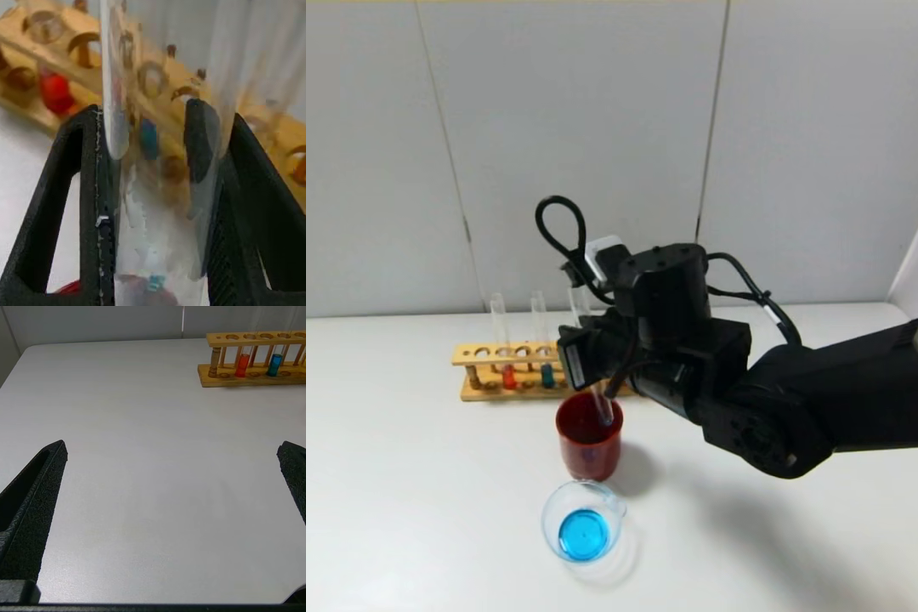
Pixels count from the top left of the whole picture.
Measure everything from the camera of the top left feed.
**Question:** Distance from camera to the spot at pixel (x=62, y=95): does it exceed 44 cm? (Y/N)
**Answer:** N

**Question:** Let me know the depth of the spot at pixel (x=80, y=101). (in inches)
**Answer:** about 13.4 in

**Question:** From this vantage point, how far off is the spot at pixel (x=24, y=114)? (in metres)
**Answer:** about 0.346 m

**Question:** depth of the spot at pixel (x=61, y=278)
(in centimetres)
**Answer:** about 30.9 cm

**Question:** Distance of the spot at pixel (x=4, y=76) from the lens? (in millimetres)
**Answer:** about 352 mm

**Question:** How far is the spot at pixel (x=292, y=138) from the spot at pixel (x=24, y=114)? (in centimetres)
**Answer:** about 17.0 cm

